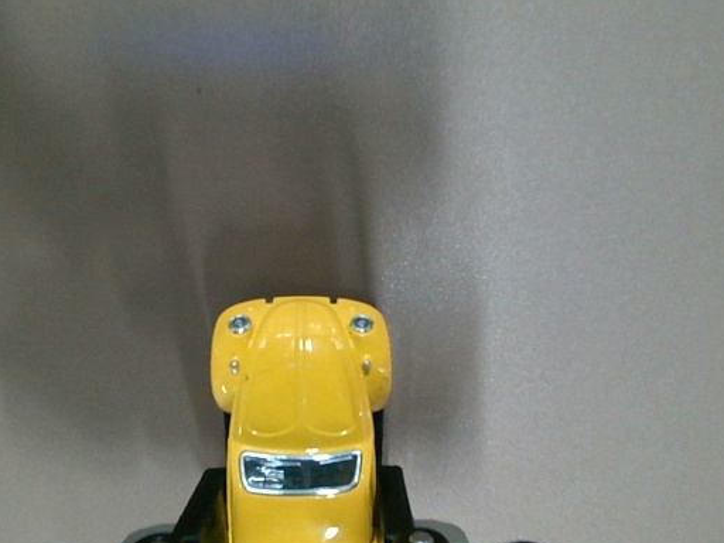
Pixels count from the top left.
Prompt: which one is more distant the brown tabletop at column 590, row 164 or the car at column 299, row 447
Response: brown tabletop

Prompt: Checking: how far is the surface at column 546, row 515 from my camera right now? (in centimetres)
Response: 16.9

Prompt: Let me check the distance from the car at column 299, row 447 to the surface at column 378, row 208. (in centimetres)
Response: 6.4

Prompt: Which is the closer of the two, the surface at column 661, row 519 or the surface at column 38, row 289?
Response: surface at column 38, row 289

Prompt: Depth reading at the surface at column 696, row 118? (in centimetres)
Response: 14.6

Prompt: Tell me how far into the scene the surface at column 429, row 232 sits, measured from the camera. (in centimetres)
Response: 14.9

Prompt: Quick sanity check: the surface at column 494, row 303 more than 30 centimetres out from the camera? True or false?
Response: false

